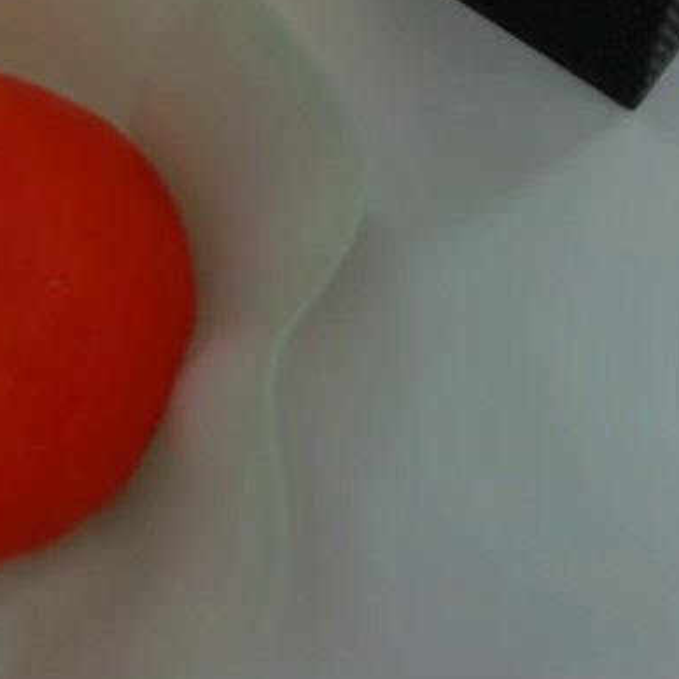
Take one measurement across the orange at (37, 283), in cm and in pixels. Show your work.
Actual size ≈ 7.8 cm
Opposite edges: (37, 86), (37, 548)
Size in pixels = 548 - 86 = 462 px
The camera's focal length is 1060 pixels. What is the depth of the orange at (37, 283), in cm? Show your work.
Distance = focal length · actual size / size in pixels = 1060 · 7.8 / 462 = 17.9 cm
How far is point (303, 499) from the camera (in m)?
0.21
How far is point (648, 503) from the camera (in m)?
0.20
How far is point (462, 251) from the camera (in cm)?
21.7
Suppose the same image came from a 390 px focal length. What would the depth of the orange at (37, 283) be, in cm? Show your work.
Distance = focal length · actual size / size in pixels = 390 · 7.8 / 462 = 6.6 cm
